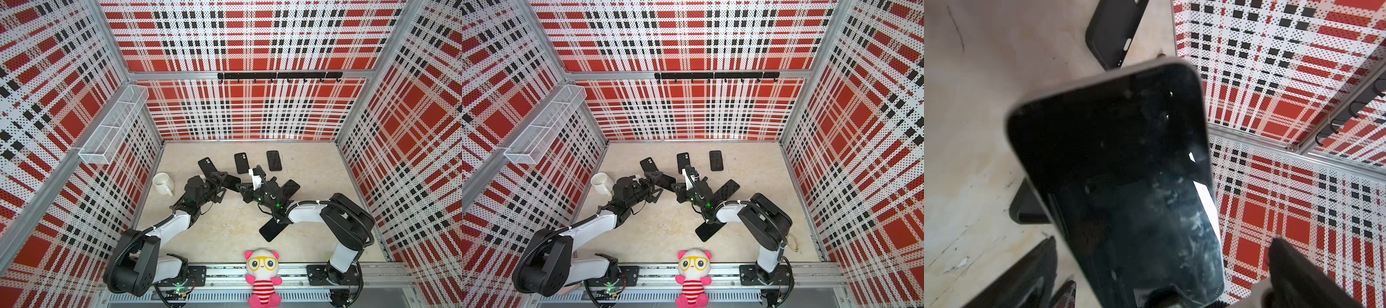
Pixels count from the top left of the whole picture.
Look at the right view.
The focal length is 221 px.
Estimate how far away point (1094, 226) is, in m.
0.09
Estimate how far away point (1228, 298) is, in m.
0.66
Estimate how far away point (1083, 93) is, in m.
0.07
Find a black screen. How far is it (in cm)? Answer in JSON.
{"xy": [1116, 187], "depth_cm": 8.9}
